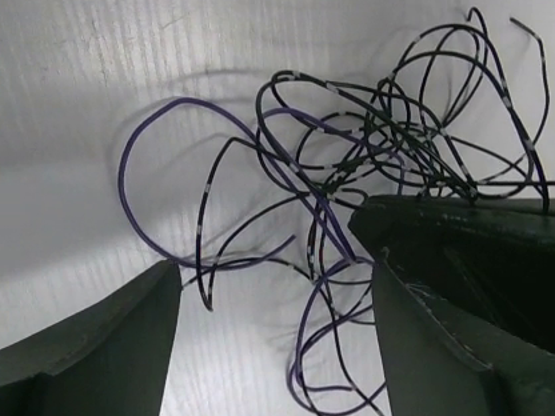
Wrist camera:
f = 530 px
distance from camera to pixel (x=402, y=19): 19.7 cm.
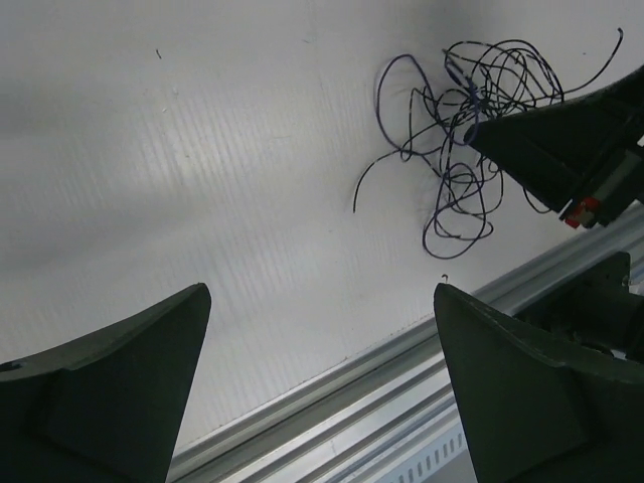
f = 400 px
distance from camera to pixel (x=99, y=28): 19.2 cm.
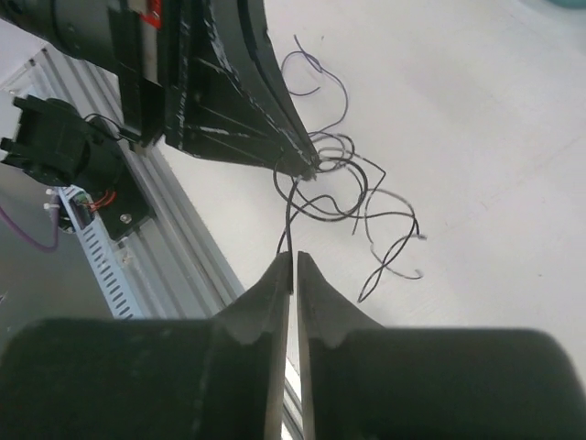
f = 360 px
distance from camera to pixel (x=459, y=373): 3.1 cm.
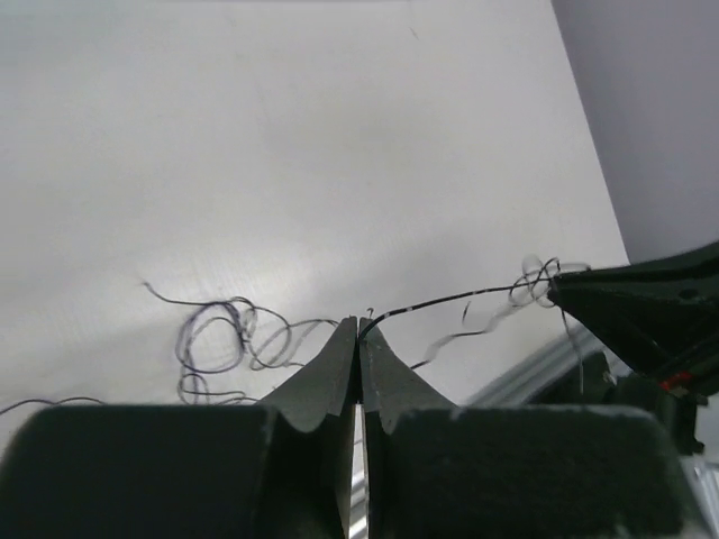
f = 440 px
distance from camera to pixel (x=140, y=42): 36.8 cm.
